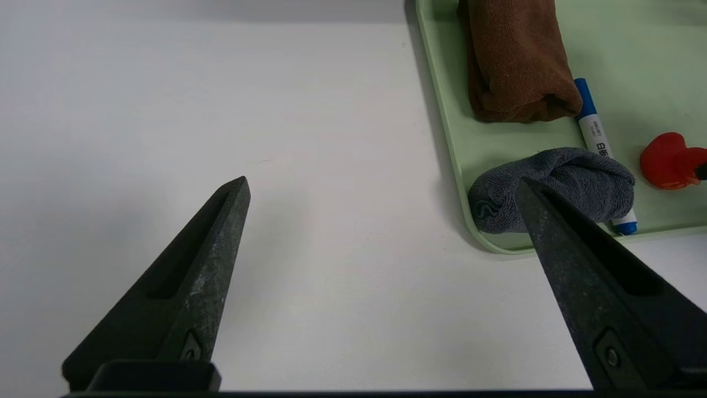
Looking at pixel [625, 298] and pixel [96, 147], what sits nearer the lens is pixel [625, 298].
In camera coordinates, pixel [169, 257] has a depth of 3 inches.
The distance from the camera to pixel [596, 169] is 10 inches.
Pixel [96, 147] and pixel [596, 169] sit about 15 inches from each other.
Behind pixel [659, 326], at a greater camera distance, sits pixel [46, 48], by 8 inches.
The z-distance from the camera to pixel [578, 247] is 3 inches.
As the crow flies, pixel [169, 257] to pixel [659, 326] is 4 inches.
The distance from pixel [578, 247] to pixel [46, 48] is 14 inches.
